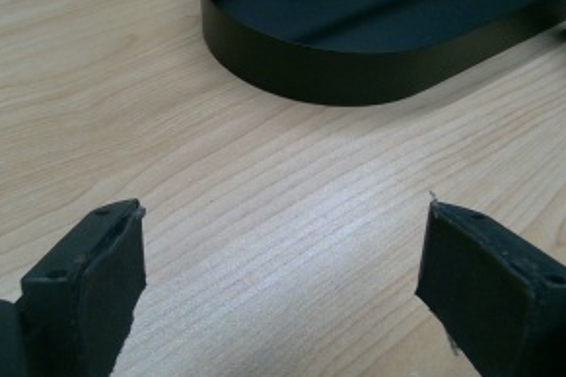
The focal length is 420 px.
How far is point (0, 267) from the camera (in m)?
0.15
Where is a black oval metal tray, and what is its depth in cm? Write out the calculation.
Position in the image: (345, 37)
Opposite edges: (205, 37), (528, 37)
Span in pixels = 528 − 205 = 323 px
Actual span ≈ 18.7 cm
Distance from the camera = focal length × actual span ÷ span in pixels = 420 × 18.7 ÷ 323 = 24.3 cm
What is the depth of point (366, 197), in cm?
17.6
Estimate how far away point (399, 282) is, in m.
0.15
